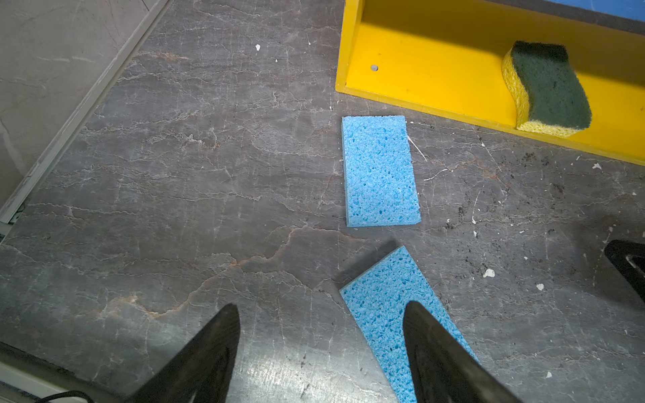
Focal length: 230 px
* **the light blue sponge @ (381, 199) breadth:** 76 mm
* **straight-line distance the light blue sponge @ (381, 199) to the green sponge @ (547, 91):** 232 mm
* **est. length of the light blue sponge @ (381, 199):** 121 mm
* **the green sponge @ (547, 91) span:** 115 mm
